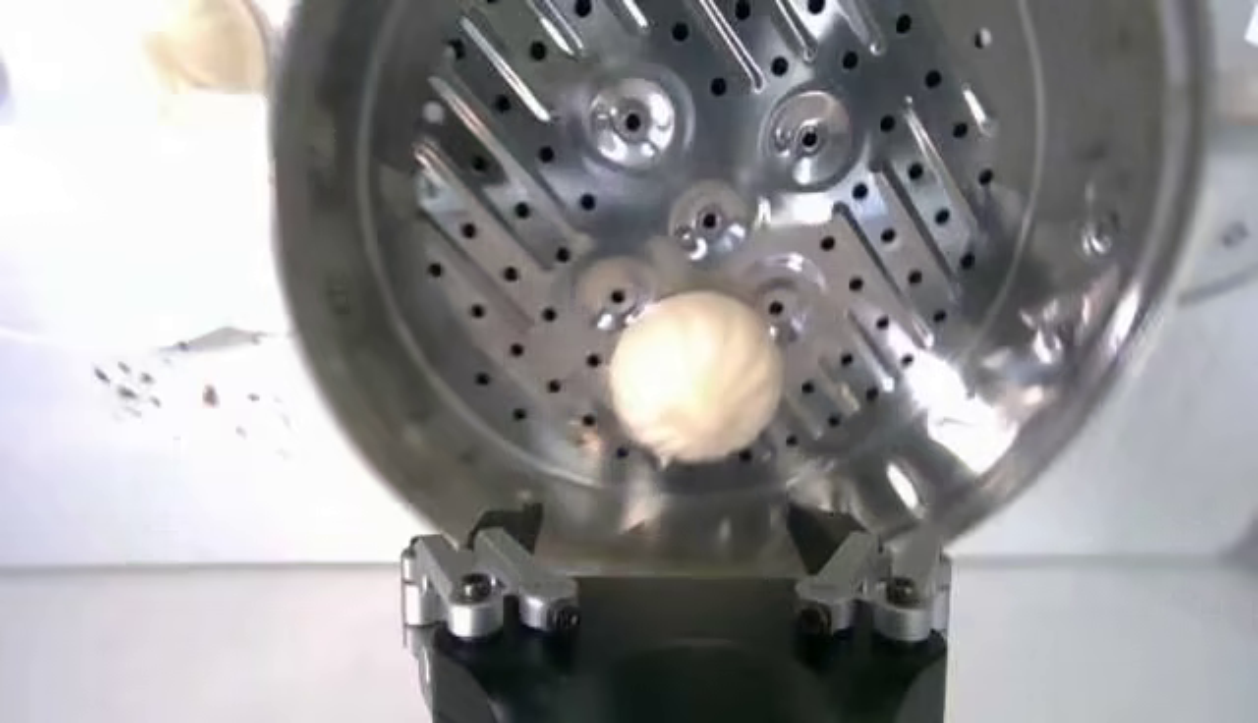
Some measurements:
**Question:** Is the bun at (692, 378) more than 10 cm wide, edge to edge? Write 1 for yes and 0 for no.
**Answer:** 0

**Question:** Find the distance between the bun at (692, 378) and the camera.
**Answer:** 26 cm

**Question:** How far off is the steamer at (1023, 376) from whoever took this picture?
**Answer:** 26 cm

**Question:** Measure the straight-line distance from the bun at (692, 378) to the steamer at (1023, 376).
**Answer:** 14 cm

